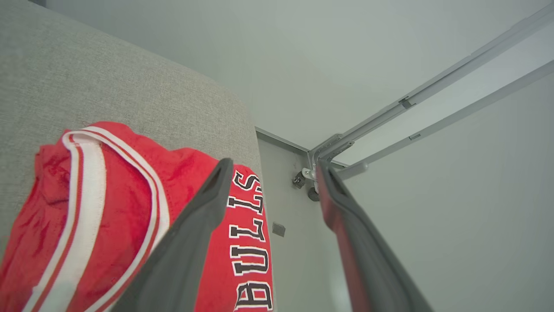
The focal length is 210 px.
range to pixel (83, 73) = 216 millimetres.
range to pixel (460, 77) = 644 millimetres.
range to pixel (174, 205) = 189 millimetres.
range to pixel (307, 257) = 739 millimetres.
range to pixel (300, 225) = 786 millimetres.
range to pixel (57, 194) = 144 millimetres.
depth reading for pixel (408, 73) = 656 millimetres.
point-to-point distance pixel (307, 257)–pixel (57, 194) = 736 millimetres.
